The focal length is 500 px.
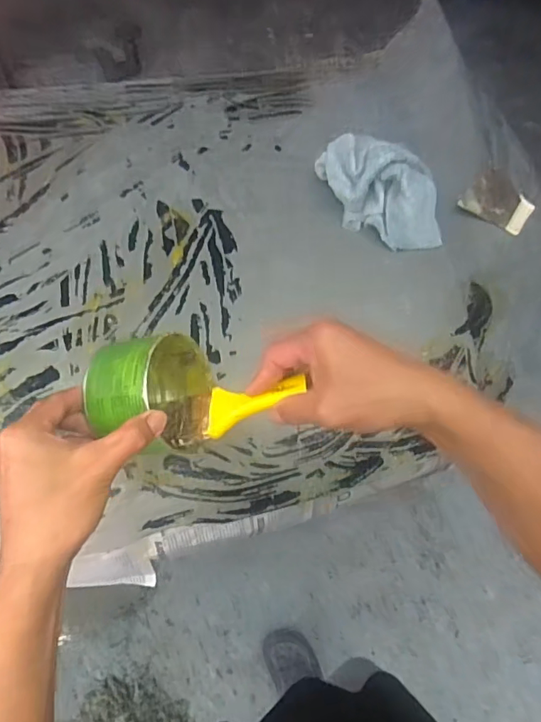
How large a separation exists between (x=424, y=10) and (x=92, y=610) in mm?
1609

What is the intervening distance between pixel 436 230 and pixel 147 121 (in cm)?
49.2

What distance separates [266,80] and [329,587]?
1.21m

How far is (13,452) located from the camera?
0.33m

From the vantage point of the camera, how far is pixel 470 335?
643 mm

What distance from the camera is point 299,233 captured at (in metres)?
0.68

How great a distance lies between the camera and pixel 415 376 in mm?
334

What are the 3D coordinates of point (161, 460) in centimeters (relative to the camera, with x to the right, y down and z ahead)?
(-11.6, 10.7, 52.7)

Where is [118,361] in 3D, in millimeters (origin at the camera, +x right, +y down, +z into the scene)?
(-121, 1, 396)

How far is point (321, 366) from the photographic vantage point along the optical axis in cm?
35.4

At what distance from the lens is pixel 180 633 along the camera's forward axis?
126.2 cm

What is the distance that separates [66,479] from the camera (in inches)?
12.87

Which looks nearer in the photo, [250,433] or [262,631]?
[250,433]

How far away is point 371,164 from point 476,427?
0.46m

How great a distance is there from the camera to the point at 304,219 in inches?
27.43

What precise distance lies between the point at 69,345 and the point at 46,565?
317 millimetres

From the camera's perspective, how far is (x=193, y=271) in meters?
0.64

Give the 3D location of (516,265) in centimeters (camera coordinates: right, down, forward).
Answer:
(36.6, -14.1, 74.1)

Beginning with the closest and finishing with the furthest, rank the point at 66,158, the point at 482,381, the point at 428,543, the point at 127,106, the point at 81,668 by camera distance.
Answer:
the point at 482,381 < the point at 66,158 < the point at 127,106 < the point at 81,668 < the point at 428,543

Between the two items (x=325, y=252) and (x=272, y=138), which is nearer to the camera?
(x=325, y=252)

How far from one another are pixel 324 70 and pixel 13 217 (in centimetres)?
64.7

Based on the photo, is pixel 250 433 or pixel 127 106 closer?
pixel 250 433

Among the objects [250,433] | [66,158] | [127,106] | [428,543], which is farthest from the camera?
[428,543]
